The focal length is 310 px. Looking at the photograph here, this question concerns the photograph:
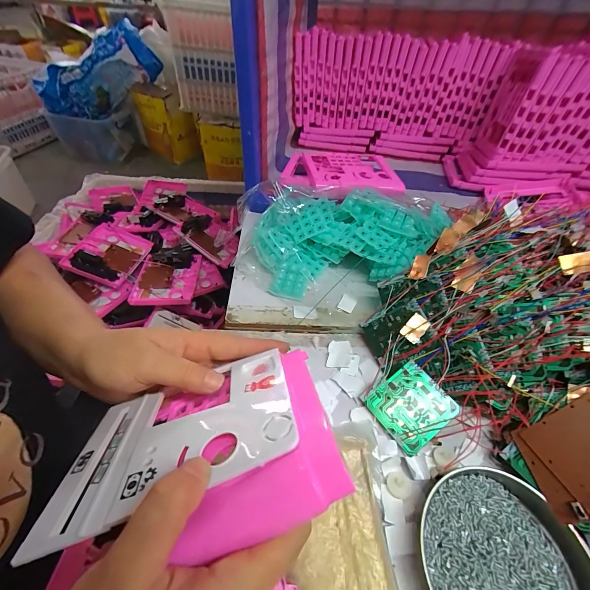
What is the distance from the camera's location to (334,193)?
460 millimetres

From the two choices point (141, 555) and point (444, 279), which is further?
point (444, 279)

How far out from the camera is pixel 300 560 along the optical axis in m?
0.230

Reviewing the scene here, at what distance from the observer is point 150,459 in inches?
6.93

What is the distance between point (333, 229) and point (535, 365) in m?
0.285

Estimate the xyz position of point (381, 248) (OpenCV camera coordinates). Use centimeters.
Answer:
(11.8, -6.3, 41.7)

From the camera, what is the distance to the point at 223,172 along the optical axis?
1742mm

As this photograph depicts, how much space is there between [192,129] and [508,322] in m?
2.034

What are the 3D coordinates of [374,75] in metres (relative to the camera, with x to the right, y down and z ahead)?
(0.161, -0.444, 0.619)

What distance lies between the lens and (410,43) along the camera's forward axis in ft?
1.938

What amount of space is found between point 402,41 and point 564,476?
0.727 metres

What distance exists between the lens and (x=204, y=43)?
1.277 meters

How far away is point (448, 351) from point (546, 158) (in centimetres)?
46.4

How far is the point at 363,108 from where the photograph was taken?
25.98 inches

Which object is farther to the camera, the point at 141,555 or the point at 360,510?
the point at 360,510

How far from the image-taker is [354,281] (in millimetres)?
448

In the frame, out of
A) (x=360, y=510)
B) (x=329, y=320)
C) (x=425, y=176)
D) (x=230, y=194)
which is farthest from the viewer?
(x=230, y=194)

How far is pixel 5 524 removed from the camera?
7.09 inches

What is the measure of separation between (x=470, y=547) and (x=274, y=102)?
25.18 inches

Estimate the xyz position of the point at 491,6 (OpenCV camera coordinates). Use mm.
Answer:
(386, -565, 599)

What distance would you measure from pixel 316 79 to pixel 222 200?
62.9 centimetres

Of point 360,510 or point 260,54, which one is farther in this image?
point 260,54

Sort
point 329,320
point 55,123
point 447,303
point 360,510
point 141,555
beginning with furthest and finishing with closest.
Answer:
point 55,123
point 329,320
point 447,303
point 360,510
point 141,555
